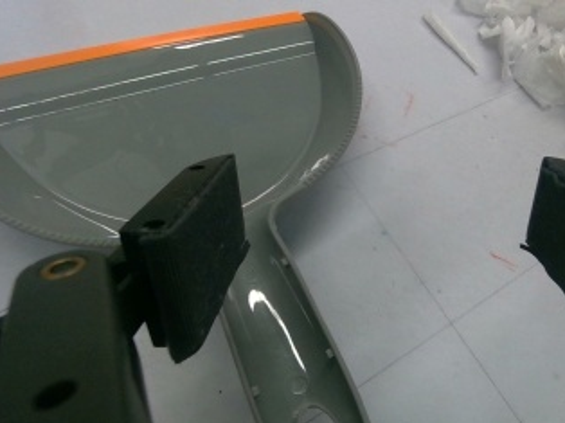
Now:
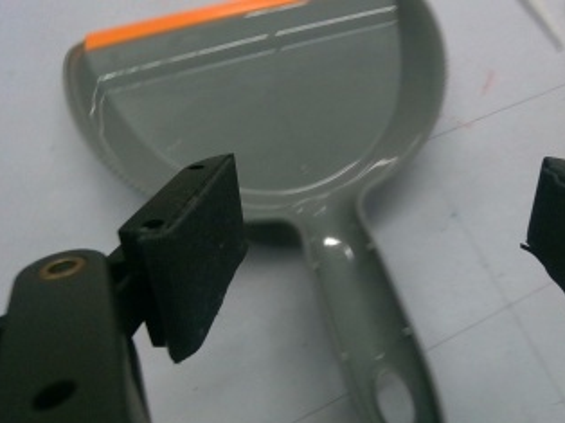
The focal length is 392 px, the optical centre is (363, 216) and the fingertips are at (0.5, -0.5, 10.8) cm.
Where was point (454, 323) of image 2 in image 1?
[394, 347]
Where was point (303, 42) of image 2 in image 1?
[227, 70]
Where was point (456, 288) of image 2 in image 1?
[391, 309]
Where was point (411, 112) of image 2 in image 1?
[330, 128]
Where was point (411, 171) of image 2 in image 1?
[335, 191]
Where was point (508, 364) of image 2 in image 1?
[455, 387]
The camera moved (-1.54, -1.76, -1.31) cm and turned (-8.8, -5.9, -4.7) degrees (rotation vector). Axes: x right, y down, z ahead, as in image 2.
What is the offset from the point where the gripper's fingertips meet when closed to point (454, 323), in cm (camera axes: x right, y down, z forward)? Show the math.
Match in image 1: (394, 347)
Lens distortion: small
Corrected for the turn = (394, 347) rotated by (8.8, 5.9, 4.7) degrees = (425, 288)
Disparity in y = 288 - 323 = -35 px
Pixels from centre = 288 - 216 = 72 px
Depth = (focal length * move down - pixels from centre * move ahead) / disparity = (392 * (-1.76) - 72 * (-1.31)) / (-35) = (-689.92 - (-94.32)) / (-35) = -595.6 / (-35) = 17.0 cm
Right of the camera = (x - centre x) * depth / focal length = (454 - 363) * 17.0 / 392 = 3.9 cm
Down from the camera = (y - centre y) * depth / focal length = (323 - 216) * 17.0 / 392 = 4.6 cm
Offset = (right, down, depth) - fingertips = (3.9, 4.6, 17.0) - (0.5, -0.5, 10.8) = (3.4, 5.1, 6.2) cm
If I closed now, would that point be between the fingertips? no
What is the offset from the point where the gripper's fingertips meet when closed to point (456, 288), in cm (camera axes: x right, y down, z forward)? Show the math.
Match in image 1: (391, 309)
Lens distortion: small
Corrected for the turn = (391, 309) rotated by (8.8, 5.9, 4.7) degrees = (426, 251)
Disparity in y = 251 - 288 = -37 px
Pixels from centre = 251 - 216 = 35 px
Depth = (focal length * move down - pixels from centre * move ahead) / disparity = (392 * (-1.76) - 35 * (-1.31)) / (-37) = (-689.92 - (-45.85)) / (-37) = -644.07 / (-37) = 17.4 cm
Right of the camera = (x - centre x) * depth / focal length = (456 - 363) * 17.4 / 392 = 4.1 cm
Down from the camera = (y - centre y) * depth / focal length = (288 - 216) * 17.4 / 392 = 3.2 cm
Offset = (right, down, depth) - fingertips = (4.1, 3.2, 17.4) - (0.5, -0.5, 10.8) = (3.6, 3.7, 6.6) cm
If I closed now, would that point be between the fingertips? no
